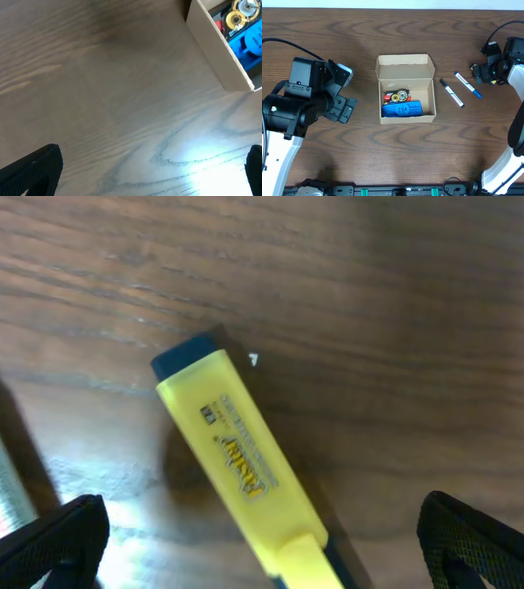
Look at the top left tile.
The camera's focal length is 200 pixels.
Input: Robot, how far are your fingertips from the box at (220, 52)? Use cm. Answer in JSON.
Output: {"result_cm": 20.1}
